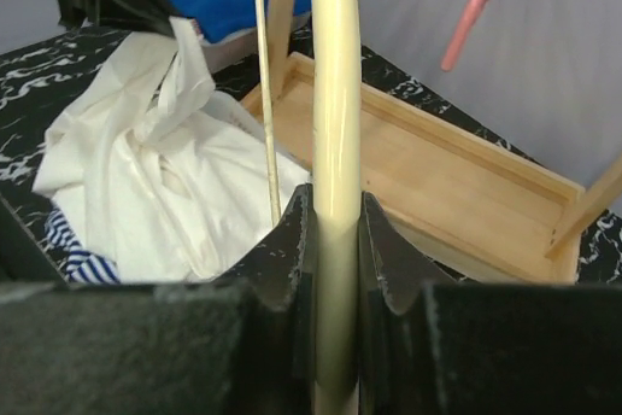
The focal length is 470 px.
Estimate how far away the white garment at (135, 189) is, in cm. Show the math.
True size ≈ 18.9 cm
Opposite edges: (79, 240), (216, 118)
Size in pixels = √((216 - 79)² + (240 - 118)²) = 183 px
Depth = focal length · true size / size in pixels = 470 · 18.9 / 183 = 48.5 cm
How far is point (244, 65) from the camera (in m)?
0.903
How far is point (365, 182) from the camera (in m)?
0.762
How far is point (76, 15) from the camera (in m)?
0.381
